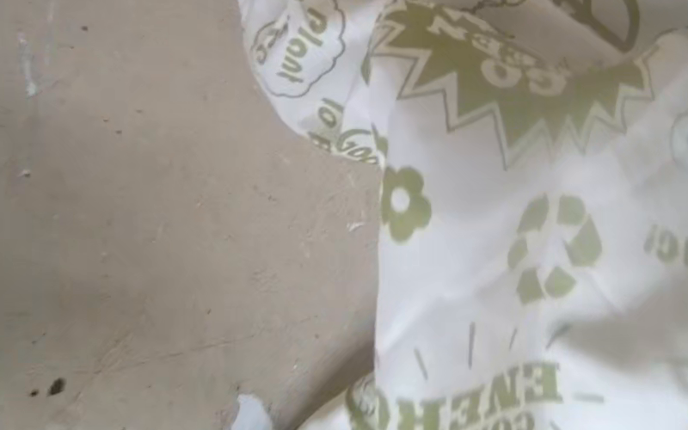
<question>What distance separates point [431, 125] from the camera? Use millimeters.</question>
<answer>About 140 mm from the camera.</answer>
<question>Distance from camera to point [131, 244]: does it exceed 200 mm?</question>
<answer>Yep</answer>
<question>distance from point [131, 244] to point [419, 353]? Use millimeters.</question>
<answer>My estimate is 165 mm.</answer>
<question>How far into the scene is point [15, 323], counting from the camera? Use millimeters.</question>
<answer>Depth: 299 mm.</answer>
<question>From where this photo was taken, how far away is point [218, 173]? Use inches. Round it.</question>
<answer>I'd say 10 in.</answer>
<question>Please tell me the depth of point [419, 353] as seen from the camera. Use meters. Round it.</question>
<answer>Looks like 0.15 m.</answer>
